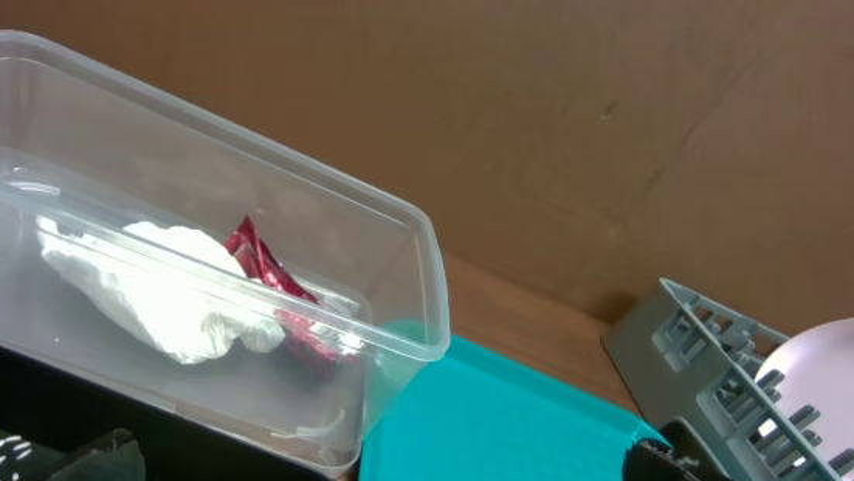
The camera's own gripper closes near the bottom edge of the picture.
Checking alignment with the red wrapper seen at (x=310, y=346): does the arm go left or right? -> Left
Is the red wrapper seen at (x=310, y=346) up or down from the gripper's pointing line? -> Down
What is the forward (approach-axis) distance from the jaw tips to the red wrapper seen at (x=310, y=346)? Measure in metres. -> 0.137 metres
